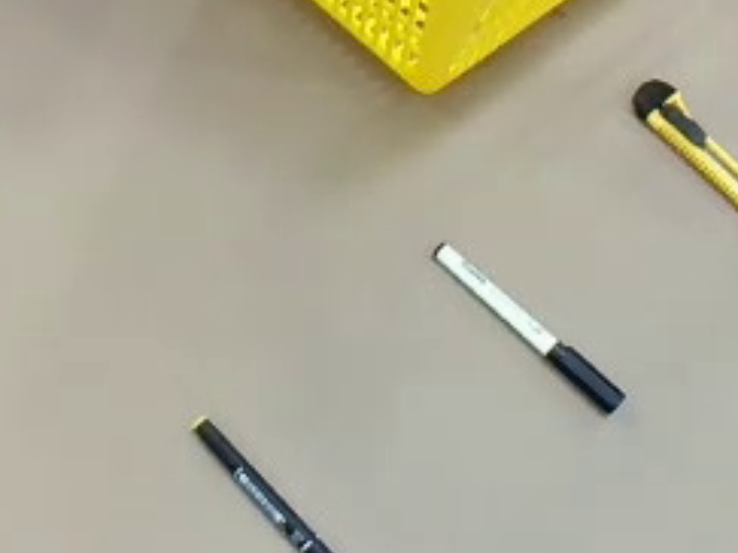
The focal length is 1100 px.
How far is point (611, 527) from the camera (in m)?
0.57
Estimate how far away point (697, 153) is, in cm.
68.1
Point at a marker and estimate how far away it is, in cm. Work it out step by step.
Position in the image: (563, 357)
Edges: (442, 247), (618, 406)
Apparent size = √((618 - 442)² + (406 - 247)²) = 237 px
True size ≈ 13.6 cm
Depth = focal length × true size / apparent size = 1100 × 13.6 / 237 = 63.1 cm
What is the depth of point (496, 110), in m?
0.69
